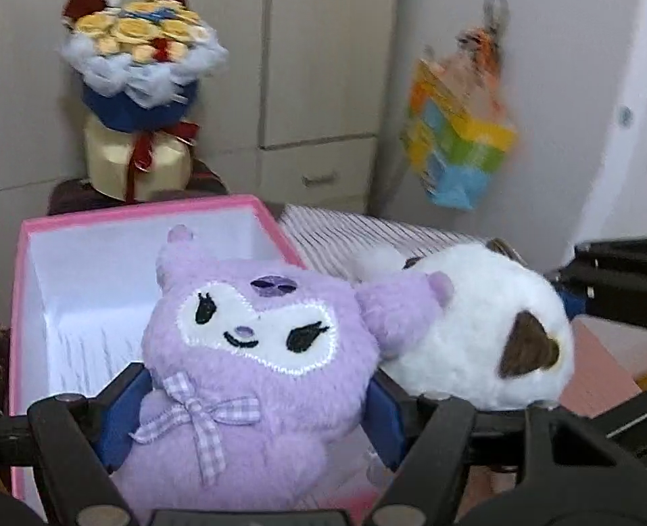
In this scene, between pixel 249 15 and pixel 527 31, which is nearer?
pixel 527 31

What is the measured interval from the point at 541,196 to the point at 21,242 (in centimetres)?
83.8

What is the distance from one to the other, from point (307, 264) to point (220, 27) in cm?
65.9

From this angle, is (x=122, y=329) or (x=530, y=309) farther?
(x=122, y=329)

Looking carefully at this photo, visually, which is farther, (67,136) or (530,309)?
(67,136)

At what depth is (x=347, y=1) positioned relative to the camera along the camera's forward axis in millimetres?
1049

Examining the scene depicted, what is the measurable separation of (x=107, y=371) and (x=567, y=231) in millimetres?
773

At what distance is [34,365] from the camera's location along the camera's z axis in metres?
0.296

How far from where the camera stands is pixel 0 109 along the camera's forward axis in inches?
31.11

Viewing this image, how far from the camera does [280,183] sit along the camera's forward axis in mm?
1246

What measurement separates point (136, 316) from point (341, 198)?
1.000 meters

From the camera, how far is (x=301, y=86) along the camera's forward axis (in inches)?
44.08

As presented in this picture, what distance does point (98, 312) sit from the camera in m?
0.425

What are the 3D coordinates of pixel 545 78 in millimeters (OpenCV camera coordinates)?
(410, -325, 808)

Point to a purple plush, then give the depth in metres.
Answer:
(249, 372), 0.129 metres

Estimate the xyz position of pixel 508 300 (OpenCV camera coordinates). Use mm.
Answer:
(62, 13, 161)

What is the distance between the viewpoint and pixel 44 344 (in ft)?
1.208

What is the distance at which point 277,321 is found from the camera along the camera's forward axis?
14.2 centimetres
